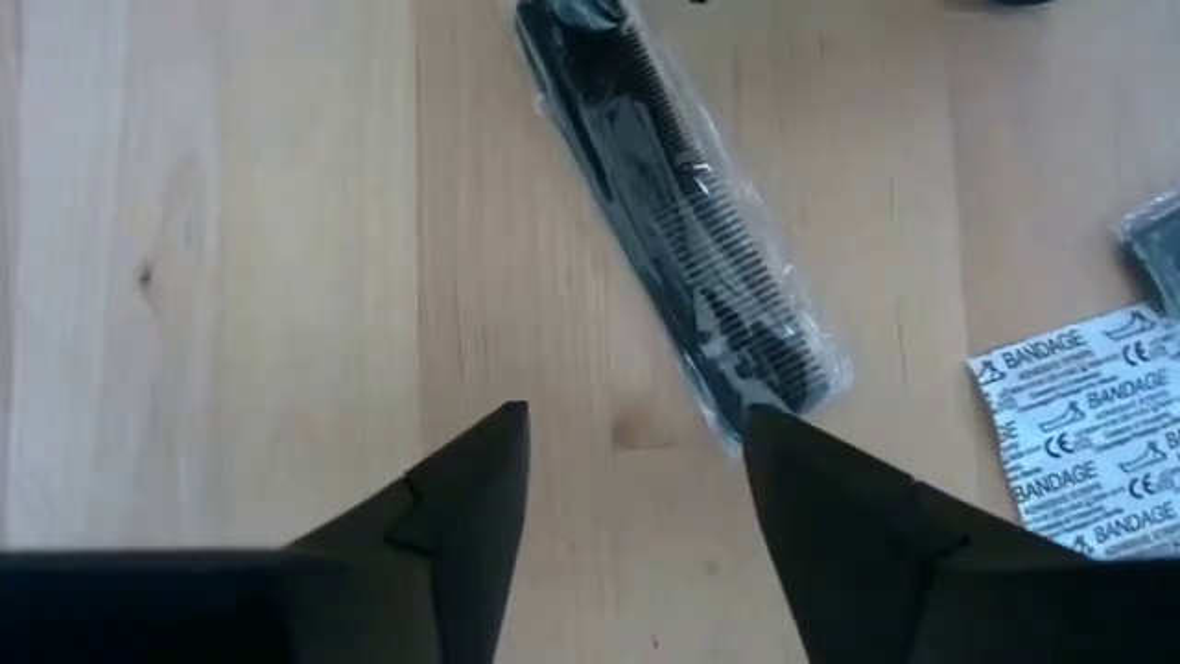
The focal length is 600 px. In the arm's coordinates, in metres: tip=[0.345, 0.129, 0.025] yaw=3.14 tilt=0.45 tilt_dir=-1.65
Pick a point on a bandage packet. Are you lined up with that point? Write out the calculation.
Bandage packet: pixel (1090, 434)
Spot straight below the gripper: (624, 417)
Gap right in the image ≈ 0.122 m
Gap up in the image ≈ -0.006 m
Image right, in the arm's axes = (cos(yaw), sin(yaw)) = (cos(3.14), sin(3.14)) = (-1.000, 0.002)
Image up, in the arm's axes = (-sin(yaw), cos(yaw)) = (-0.002, -1.000)
Move = gap right * image right + gap up * image up = 0.122 * (-1.000, 0.002) + (-0.006) * (-0.002, -1.000) = (-0.122, 0.006) m
Goal = tip + move = (0.345, 0.129) + (-0.122, 0.006) = (0.223, 0.135) m
Distance to move = sqrt((-0.122)^2 + 0.006^2) = 0.122 m
Lined up (within 0.02 m)? 0.122 >= 0.02, so no
